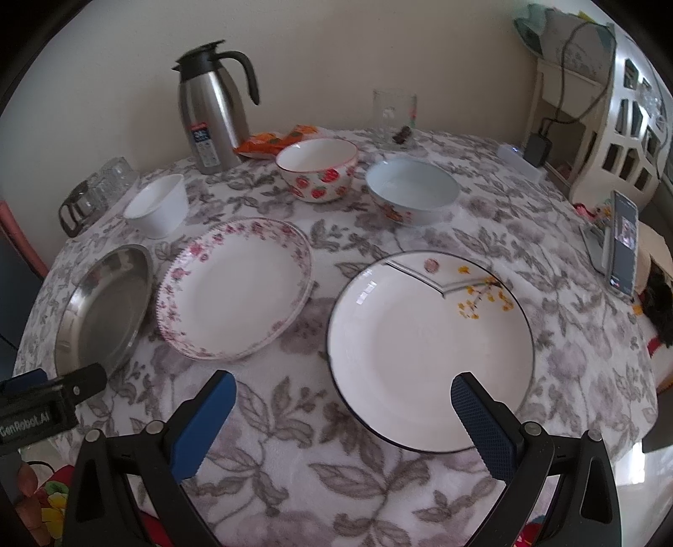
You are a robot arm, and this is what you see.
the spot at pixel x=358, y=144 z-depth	45.6 cm
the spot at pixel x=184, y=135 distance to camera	49.2 cm
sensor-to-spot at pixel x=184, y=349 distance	21.1 cm
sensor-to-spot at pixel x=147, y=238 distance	34.6 cm
